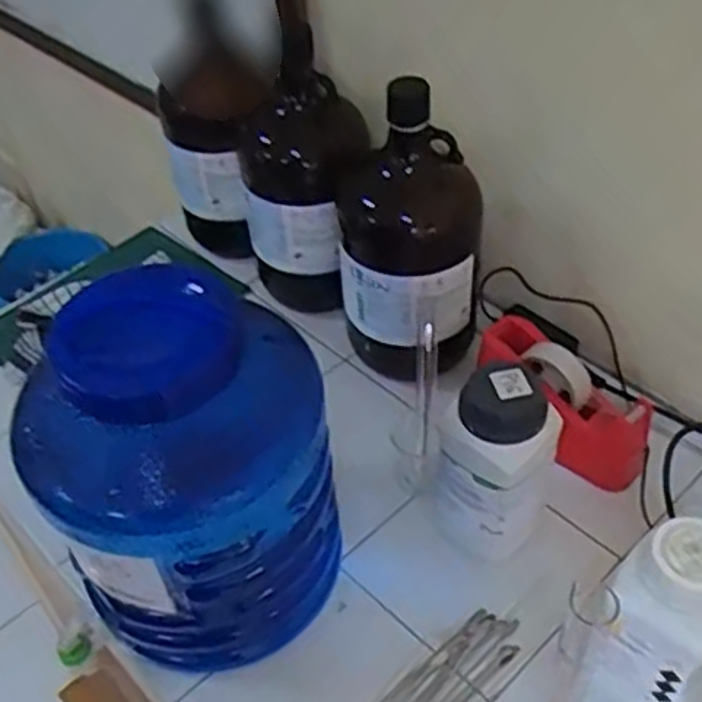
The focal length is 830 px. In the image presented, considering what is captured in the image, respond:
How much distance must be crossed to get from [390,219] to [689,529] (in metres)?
0.432

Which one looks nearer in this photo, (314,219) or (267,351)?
(267,351)

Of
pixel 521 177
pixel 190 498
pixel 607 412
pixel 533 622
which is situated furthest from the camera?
pixel 521 177

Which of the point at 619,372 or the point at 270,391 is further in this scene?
the point at 619,372

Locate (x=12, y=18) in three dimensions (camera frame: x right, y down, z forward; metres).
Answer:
(-0.740, -0.727, 1.890)

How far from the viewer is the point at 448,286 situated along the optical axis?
878mm

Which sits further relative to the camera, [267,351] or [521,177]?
[521,177]

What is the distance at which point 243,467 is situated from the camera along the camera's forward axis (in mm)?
604

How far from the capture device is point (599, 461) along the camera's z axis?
0.839 m

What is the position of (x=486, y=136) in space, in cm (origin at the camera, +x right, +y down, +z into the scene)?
(15.7, -24.7, 96.8)

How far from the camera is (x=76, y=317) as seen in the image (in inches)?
23.08

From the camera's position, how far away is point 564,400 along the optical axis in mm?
880

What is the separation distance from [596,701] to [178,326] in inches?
18.88

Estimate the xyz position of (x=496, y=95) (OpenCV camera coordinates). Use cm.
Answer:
(16.6, -29.0, 95.5)

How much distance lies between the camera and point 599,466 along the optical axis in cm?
84.0

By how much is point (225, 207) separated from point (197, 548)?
591 millimetres

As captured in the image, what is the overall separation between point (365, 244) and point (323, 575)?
346 millimetres

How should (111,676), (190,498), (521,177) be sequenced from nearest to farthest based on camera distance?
(190,498)
(521,177)
(111,676)

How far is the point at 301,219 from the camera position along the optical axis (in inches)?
38.33

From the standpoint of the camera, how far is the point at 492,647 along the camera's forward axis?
0.750m

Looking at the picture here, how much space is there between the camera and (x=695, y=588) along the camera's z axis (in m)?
0.553

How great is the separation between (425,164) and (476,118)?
0.542ft

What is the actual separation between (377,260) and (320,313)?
8.78 inches
